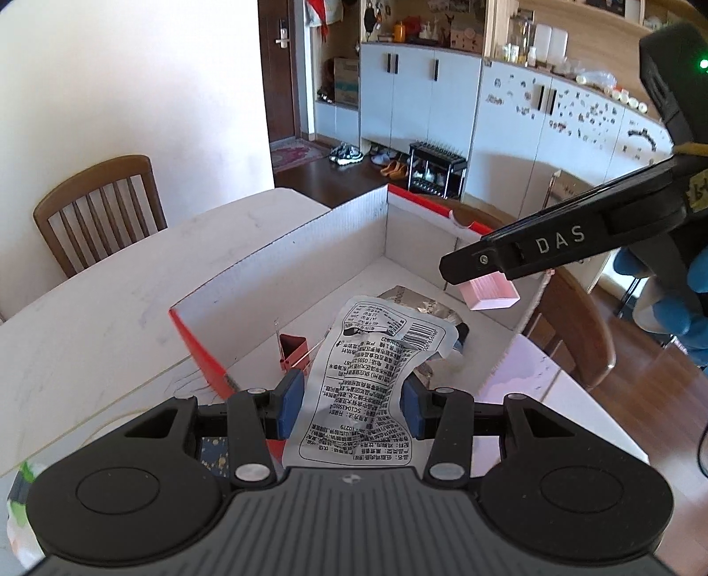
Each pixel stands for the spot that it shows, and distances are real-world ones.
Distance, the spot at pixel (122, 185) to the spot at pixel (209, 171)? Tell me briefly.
Just about 0.351 meters.

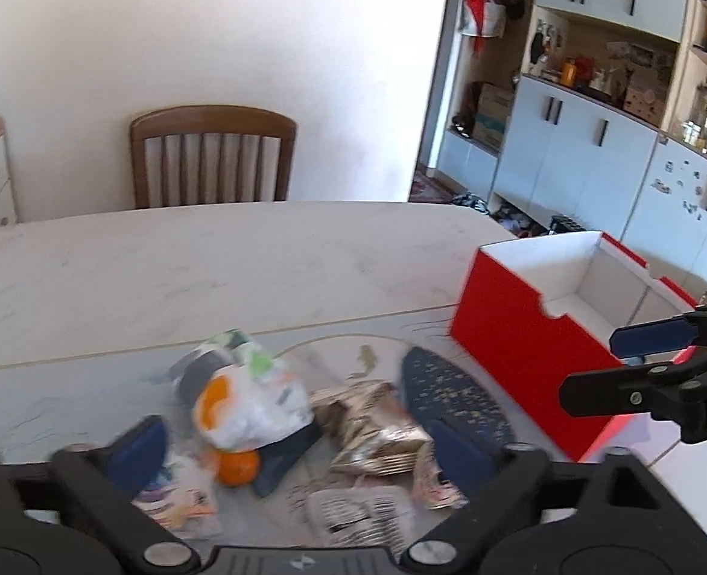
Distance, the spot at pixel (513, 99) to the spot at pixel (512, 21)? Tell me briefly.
Just about 0.662 meters.

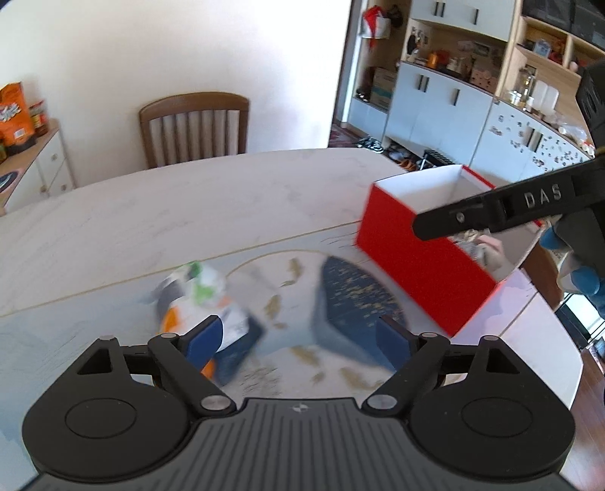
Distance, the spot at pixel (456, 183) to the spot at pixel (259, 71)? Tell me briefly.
Just about 0.949 meters.

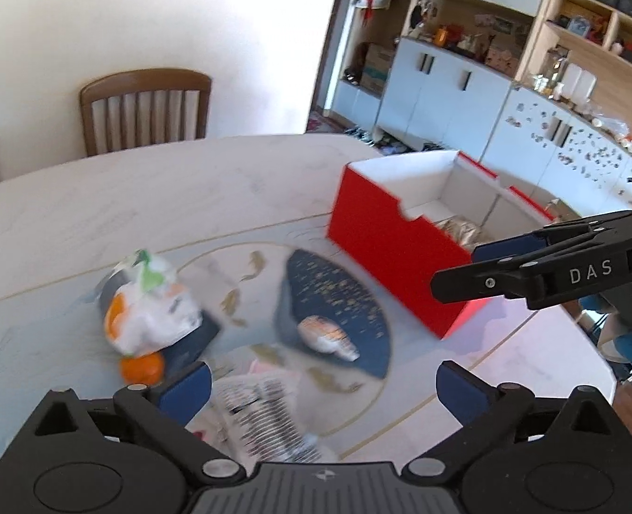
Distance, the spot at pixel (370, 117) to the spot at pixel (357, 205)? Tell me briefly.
Just about 2.640 meters.

